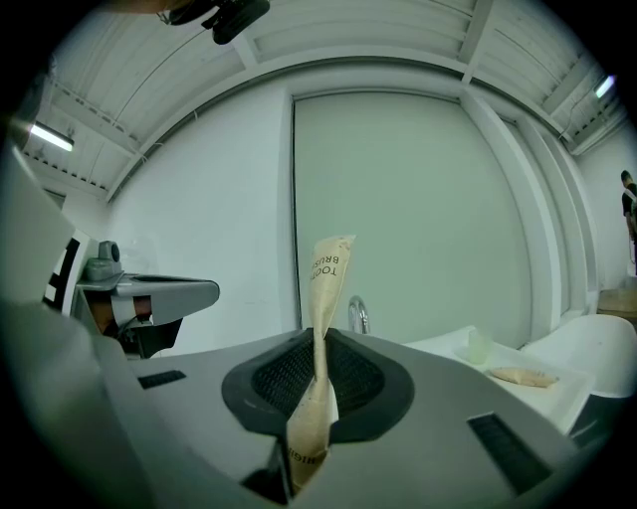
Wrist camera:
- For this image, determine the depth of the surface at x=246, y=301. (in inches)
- The depth is 21.7 in.
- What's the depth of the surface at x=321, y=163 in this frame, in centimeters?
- I'd say 76.4 cm.
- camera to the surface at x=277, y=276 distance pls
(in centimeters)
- Looks like 55.4 cm.
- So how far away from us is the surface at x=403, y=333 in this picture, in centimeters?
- The camera is 57.3 cm from the surface at x=403, y=333.
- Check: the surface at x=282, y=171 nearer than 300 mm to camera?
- Nope.
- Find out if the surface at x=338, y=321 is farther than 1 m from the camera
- Nope.
